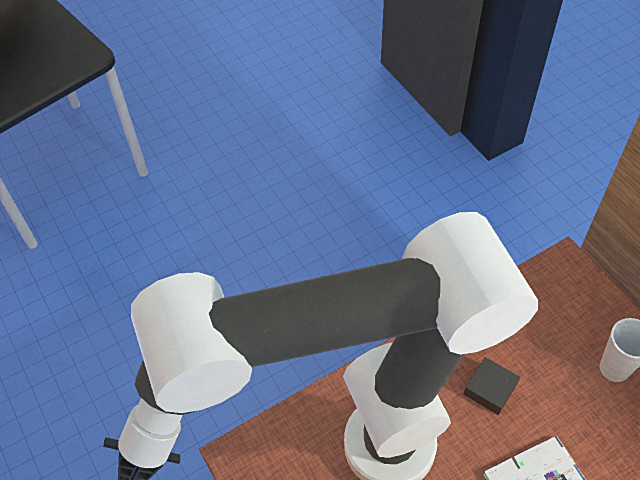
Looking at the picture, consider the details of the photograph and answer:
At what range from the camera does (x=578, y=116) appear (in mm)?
2475

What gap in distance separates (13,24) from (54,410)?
1.005 metres

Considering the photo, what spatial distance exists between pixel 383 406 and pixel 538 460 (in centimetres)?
31.9

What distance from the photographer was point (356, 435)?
1196mm

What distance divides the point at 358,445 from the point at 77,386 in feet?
3.484

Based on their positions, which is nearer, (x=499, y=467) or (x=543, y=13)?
(x=499, y=467)

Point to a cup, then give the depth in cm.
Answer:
[615, 358], 120.9 cm

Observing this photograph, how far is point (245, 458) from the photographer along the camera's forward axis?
3.990ft

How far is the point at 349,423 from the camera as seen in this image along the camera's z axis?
1.206 m

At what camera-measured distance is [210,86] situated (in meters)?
2.590

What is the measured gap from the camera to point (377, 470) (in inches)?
45.87

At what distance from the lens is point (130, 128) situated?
2.214m

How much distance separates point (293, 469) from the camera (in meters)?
1.205

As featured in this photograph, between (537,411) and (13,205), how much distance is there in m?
1.470

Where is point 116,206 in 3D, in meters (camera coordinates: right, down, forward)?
(-0.593, -0.098, 2.326)

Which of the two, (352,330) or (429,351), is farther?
(429,351)

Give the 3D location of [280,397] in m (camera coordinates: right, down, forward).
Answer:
(-0.098, 0.391, 1.979)
